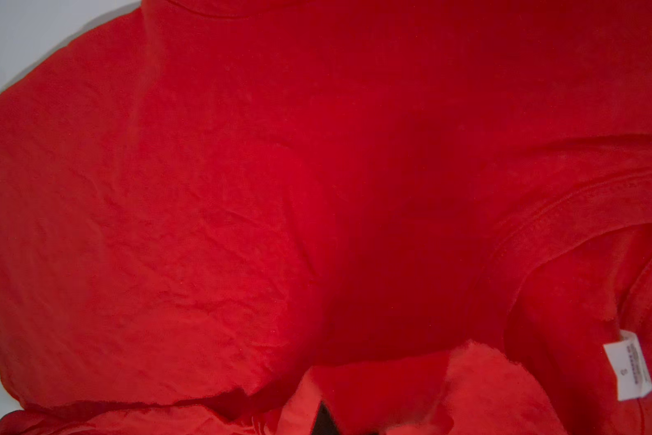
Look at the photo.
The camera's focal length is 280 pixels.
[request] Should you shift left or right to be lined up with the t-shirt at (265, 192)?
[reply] left
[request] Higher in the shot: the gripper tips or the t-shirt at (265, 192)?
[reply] the t-shirt at (265, 192)
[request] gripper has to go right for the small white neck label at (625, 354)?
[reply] yes
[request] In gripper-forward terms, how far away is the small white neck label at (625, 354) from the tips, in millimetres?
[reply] 36 millimetres
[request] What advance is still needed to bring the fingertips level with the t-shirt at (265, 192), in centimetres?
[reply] 10.8 centimetres
